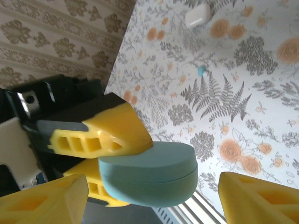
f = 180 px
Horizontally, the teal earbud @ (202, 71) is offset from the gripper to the right.
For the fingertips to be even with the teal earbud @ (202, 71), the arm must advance 0.324 metres.
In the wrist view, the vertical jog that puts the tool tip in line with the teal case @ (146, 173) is 0.010 metres up.
